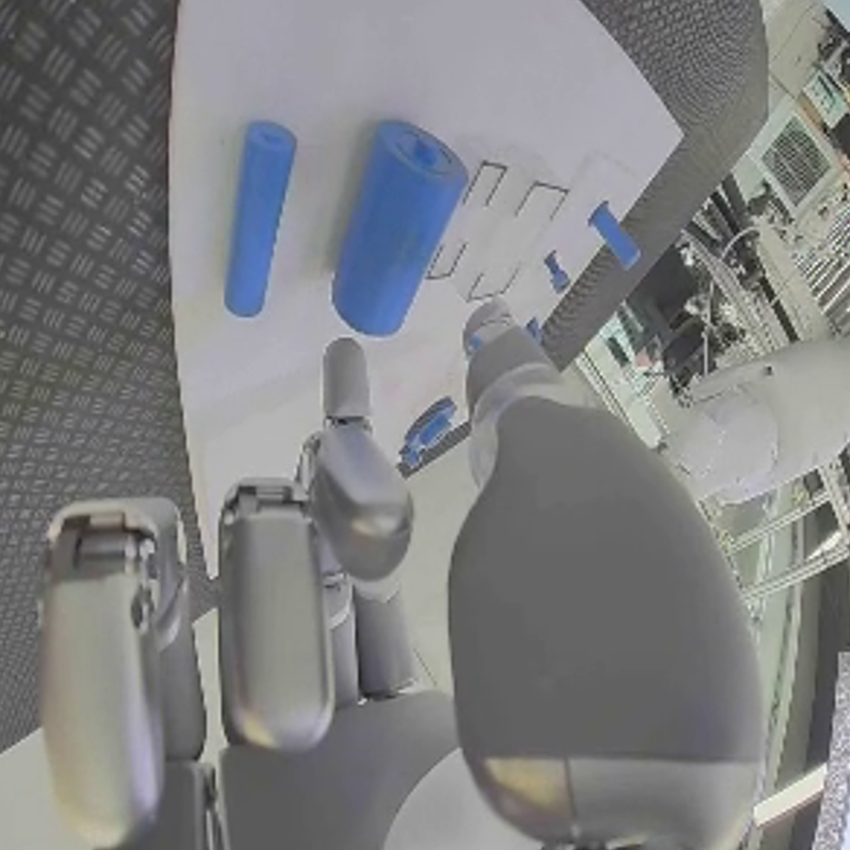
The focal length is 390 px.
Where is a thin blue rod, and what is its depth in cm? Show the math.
Location: (260, 216)
Edges: (246, 317), (271, 123)
Size in pixels = √((271 - 246)² + (317 - 123)²) = 196 px
True size ≈ 5.1 cm
Depth = focal length × true size / size in pixels = 390 × 5.1 / 196 = 10.1 cm
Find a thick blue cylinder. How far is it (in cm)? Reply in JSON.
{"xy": [397, 222], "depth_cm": 12.2}
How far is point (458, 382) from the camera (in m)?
0.37
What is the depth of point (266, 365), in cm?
17.5
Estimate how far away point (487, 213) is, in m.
0.17
